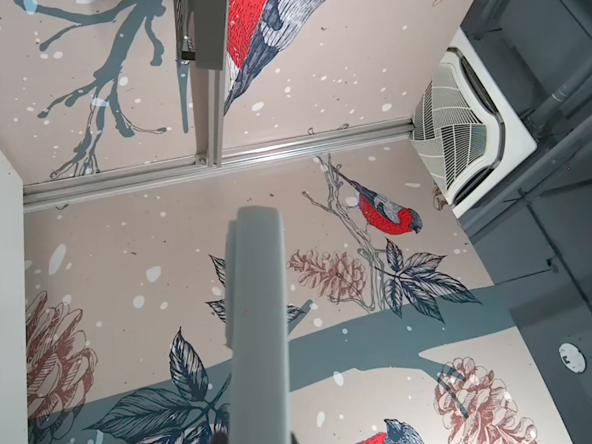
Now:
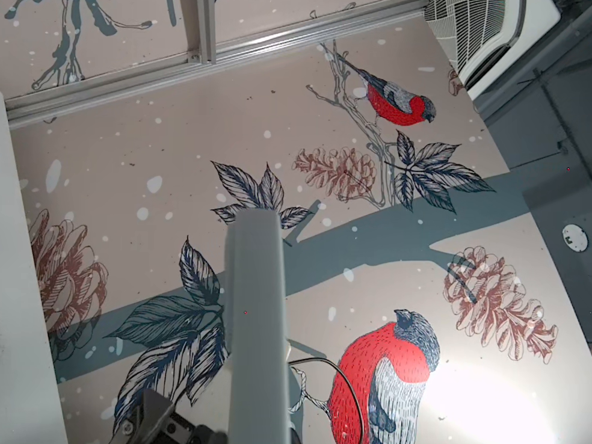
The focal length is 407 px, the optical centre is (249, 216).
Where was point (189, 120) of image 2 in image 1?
[192, 216]
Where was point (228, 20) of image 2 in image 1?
[234, 131]
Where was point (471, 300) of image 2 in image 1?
[462, 414]
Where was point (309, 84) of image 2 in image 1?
[305, 191]
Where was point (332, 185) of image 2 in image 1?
[324, 286]
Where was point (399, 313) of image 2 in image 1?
[389, 423]
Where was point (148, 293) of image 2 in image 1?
[135, 384]
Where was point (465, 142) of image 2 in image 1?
[451, 254]
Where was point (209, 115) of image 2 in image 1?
[210, 213]
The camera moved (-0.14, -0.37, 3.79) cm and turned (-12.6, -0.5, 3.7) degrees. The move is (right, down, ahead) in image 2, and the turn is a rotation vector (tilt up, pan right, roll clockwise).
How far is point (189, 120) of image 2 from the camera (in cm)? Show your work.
Same point in image 1: (192, 216)
Lens distortion: small, but non-square pixels can throw off triangulation
Depth ≈ 85.5 cm
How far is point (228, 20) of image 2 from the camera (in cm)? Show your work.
Same point in image 1: (234, 131)
Lens distortion: small, but non-square pixels can throw off triangulation
Depth ≈ 82.2 cm
